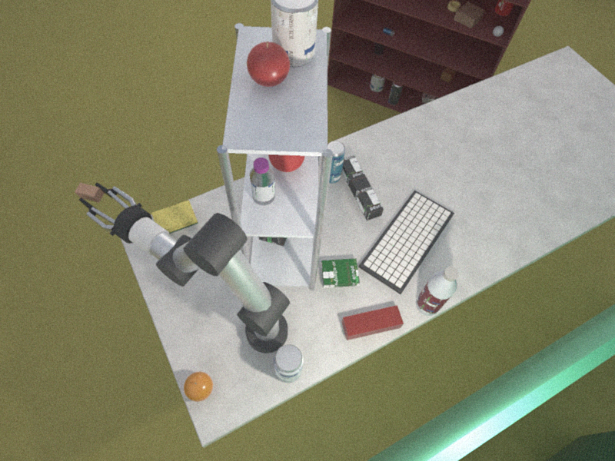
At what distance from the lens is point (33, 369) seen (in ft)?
5.566

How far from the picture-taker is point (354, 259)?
1.181 m

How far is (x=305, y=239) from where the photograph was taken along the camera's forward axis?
1.224 metres

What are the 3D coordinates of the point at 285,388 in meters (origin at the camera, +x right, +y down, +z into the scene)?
(-0.050, 0.364, 1.041)

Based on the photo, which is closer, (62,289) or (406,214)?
(406,214)

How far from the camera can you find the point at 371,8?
2.241 meters

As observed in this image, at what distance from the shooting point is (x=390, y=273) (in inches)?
46.22

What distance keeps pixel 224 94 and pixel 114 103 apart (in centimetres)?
57.0

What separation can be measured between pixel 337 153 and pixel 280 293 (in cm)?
45.6

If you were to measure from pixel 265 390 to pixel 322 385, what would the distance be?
2.366ft

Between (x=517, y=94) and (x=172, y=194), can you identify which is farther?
(x=172, y=194)

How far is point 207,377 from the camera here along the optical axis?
3.280 ft

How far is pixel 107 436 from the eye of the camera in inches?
62.80

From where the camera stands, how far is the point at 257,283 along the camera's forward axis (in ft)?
2.882

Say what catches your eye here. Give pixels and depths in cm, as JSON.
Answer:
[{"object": "can", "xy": [336, 160], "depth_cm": 123.0}, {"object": "bottle", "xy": [262, 182], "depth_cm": 88.7}, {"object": "block", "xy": [89, 192], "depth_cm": 105.5}]

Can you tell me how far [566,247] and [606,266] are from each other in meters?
0.178

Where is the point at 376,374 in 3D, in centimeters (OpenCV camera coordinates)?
(26.4, 55.3, 173.4)

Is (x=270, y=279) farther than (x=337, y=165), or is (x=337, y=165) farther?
(x=337, y=165)
